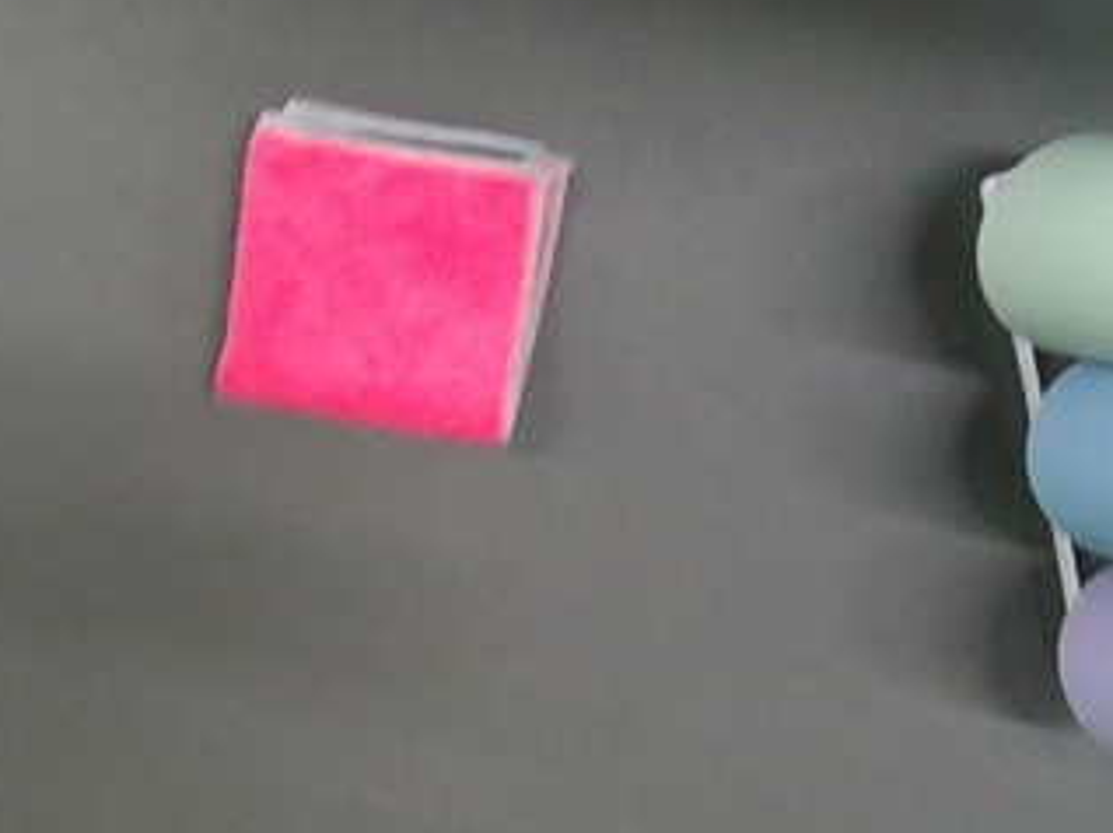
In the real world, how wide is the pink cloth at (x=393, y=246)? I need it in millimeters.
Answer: About 121 mm
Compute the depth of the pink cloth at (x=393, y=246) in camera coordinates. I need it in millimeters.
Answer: About 534 mm
